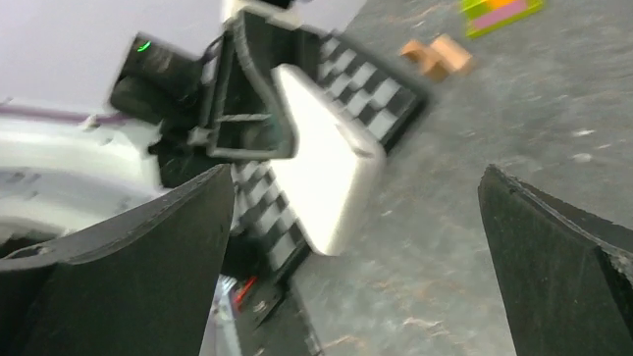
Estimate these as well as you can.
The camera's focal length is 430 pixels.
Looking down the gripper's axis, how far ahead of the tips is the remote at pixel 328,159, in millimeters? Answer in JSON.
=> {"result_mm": 25}
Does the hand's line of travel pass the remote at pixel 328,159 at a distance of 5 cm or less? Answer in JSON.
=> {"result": true}
